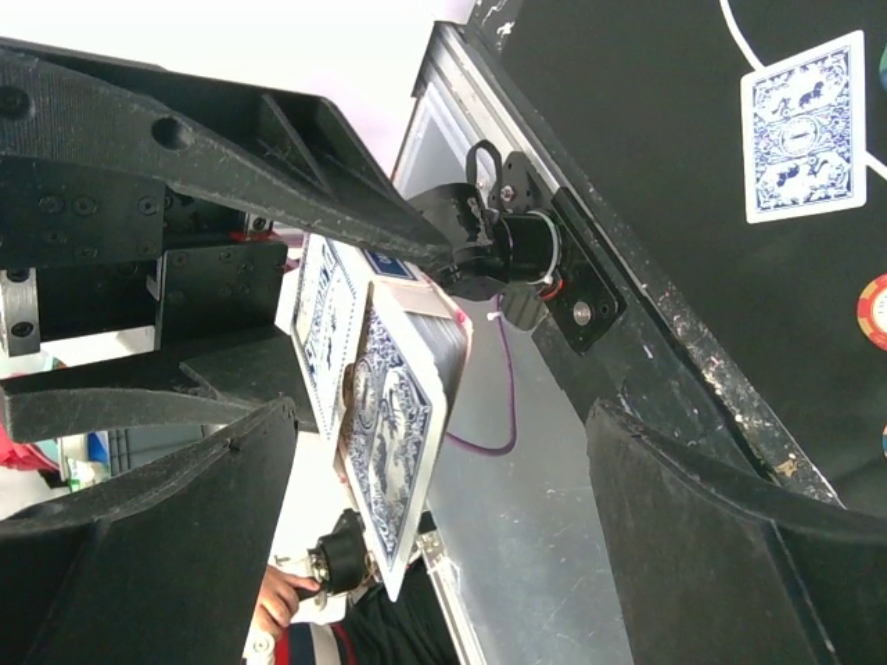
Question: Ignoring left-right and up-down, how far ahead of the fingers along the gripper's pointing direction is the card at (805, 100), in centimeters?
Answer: 21.1 cm

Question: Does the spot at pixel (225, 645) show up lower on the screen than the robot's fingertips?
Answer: yes

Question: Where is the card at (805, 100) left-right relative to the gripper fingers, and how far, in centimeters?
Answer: right 20.1 cm

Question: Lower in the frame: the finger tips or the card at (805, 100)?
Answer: the finger tips

